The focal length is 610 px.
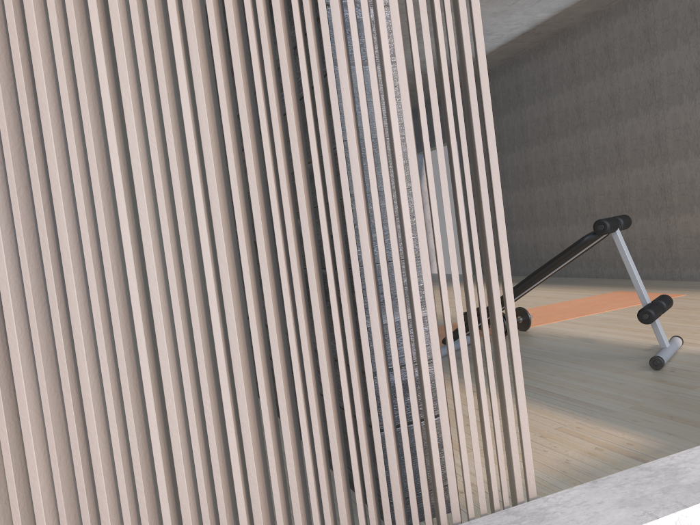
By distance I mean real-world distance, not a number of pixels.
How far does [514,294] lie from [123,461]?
9.00ft

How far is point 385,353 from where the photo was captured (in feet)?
3.78

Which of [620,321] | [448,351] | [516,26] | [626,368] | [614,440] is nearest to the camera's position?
[448,351]

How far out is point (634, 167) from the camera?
19.9 feet

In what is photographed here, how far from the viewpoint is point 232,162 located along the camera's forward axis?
3.33 feet

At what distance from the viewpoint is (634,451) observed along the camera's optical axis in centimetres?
200

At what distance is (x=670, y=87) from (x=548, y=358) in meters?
3.55

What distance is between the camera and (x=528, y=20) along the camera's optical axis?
6.17m

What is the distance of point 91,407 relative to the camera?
3.08ft

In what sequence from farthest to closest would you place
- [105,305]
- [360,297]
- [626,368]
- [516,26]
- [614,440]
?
1. [516,26]
2. [626,368]
3. [614,440]
4. [360,297]
5. [105,305]

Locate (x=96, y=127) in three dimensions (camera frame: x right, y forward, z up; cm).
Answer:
(-40, 95, 21)

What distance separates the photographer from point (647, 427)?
7.20 feet

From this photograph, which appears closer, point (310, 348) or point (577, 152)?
point (310, 348)

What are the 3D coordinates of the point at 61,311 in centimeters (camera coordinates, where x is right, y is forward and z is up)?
(-44, 93, -7)

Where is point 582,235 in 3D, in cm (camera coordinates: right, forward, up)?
(264, 688, 31)

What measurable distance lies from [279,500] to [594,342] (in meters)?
3.07

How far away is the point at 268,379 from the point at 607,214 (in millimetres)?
6188

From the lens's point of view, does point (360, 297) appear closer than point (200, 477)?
No

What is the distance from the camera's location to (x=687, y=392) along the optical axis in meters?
2.52

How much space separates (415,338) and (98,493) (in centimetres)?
60

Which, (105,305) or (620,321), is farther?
(620,321)

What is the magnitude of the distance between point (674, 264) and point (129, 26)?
593 cm

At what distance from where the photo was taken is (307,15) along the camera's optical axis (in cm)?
106
